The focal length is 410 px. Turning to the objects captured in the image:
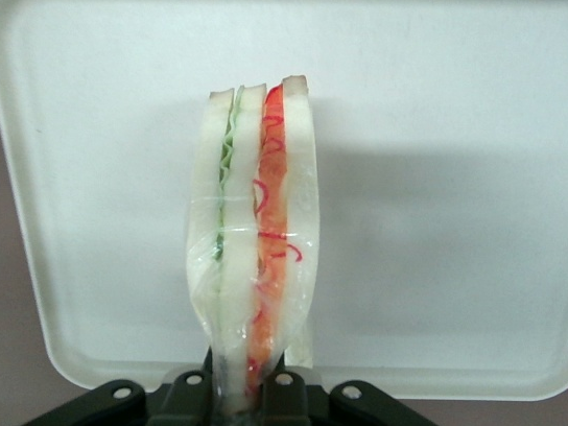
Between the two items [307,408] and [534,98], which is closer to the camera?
[307,408]

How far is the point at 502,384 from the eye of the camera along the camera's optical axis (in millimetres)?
296

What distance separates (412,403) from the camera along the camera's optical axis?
0.30 meters

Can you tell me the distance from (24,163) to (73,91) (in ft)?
0.19

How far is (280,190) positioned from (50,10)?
0.18m

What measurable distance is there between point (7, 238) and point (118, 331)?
0.318 ft

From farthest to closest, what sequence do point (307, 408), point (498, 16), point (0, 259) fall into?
1. point (0, 259)
2. point (498, 16)
3. point (307, 408)

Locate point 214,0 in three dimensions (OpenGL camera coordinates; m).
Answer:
(-0.038, 0.115, -0.220)

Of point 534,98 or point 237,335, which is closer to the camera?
point 237,335

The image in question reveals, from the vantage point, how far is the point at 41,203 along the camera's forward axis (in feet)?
0.85

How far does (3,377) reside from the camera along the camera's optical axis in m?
0.30

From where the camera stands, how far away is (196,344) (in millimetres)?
289

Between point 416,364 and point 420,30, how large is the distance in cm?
22.3

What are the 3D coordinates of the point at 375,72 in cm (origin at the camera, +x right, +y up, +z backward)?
(5.2, 7.9, -23.0)

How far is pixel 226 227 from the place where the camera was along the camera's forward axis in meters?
0.13

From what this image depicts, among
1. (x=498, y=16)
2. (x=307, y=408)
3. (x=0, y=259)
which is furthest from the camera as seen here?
(x=0, y=259)

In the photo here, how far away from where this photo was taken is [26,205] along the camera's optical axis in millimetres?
257

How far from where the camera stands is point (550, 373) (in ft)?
0.96

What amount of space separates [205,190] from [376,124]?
0.14 meters

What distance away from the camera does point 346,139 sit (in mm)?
242

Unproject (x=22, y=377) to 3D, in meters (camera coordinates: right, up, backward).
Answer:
(-0.200, -0.126, -0.304)

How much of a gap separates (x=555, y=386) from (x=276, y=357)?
10.86 inches
